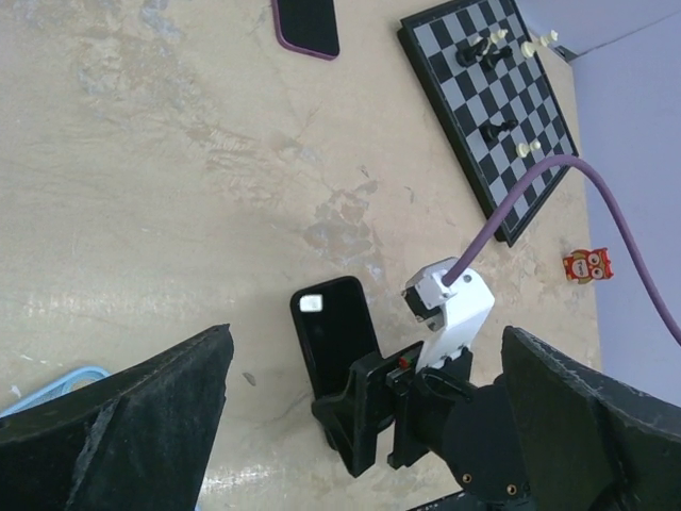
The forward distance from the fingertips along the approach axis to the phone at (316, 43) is 38.0 centimetres.
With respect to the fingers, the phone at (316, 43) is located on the left.
